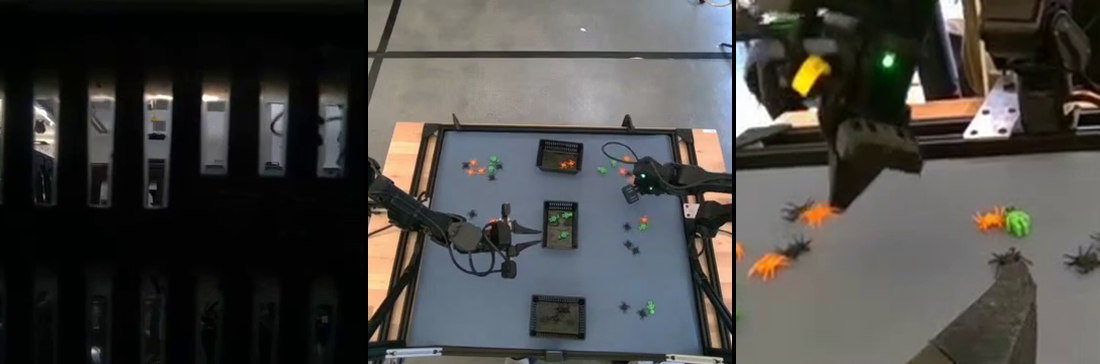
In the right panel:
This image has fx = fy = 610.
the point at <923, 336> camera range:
40.7cm.
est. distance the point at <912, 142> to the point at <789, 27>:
10.8cm.
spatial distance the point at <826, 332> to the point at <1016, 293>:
36.3cm.
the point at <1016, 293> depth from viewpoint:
9.1cm.
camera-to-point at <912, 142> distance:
42.0cm.
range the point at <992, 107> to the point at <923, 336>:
35.2cm.
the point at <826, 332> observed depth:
43.5cm.
